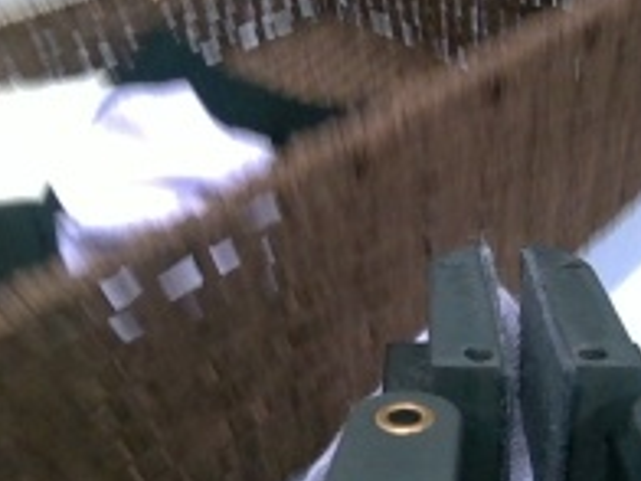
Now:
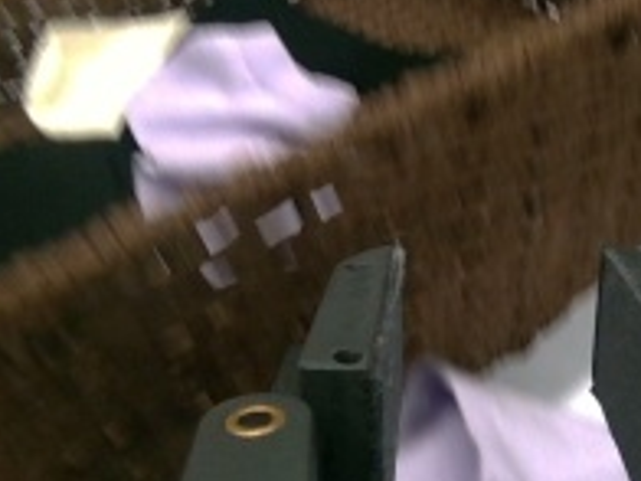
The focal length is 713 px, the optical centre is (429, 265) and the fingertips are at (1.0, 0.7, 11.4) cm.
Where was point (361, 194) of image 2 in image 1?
[259, 247]
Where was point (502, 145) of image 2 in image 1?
[392, 195]
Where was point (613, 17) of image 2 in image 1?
[486, 75]
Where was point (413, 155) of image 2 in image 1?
[304, 209]
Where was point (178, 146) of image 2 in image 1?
[100, 204]
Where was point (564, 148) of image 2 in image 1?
[454, 194]
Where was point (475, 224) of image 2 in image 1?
[375, 267]
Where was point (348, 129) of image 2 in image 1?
[260, 182]
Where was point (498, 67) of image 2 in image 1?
[377, 125]
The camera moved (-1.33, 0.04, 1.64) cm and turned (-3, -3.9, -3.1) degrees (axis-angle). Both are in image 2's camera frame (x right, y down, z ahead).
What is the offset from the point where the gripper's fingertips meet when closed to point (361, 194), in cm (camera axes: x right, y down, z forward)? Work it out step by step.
Match in image 1: (259, 247)
Lens distortion: small
Without the rotation = (259, 247) rotated by (3, 3.9, 3.1) degrees = (311, 202)
Parallax in x = 311 - 361 = -50 px
Pixels from centre = 311 - 429 = -118 px
Depth = (focal length * move right - pixels from centre * move ahead) / parallax = (713 * (-1.33) - (-118) * 1.64) / (-50) = (-948.29 - (-193.52)) / (-50) = -754.77 / (-50) = 15.1 cm
Right of the camera = (x - centre x) * depth / focal length = (361 - 429) * 15.1 / 713 = -1.4 cm
Down from the camera = (y - centre y) * depth / focal length = (194 - 265) * 15.1 / 713 = -1.5 cm
From the fingertips = (right, down, depth) - fingertips = (-1.4, -1.5, 15.1) - (1.0, 0.7, 11.4) = (-2.4, -2.2, 3.7) cm
Is that point where the fingertips would close? no
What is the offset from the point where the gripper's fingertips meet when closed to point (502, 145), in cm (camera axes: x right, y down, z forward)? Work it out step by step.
Match in image 1: (392, 195)
Lens distortion: small
Without the rotation = (392, 195) rotated by (3, 3.9, 3.1) degrees = (445, 157)
Parallax in x = 445 - 502 = -57 px
Pixels from centre = 445 - 429 = 16 px
Depth = (focal length * move right - pixels from centre * move ahead) / parallax = (713 * (-1.33) - 16 * 1.64) / (-57) = (-948.29 - 26.24) / (-57) = -974.53 / (-57) = 17.1 cm
Right of the camera = (x - centre x) * depth / focal length = (502 - 429) * 17.1 / 713 = 1.8 cm
Down from the camera = (y - centre y) * depth / focal length = (145 - 265) * 17.1 / 713 = -2.9 cm
From the fingertips = (right, down, depth) - fingertips = (1.8, -2.9, 17.1) - (1.0, 0.7, 11.4) = (0.8, -3.6, 5.7) cm
Is that point where the fingertips would close? no
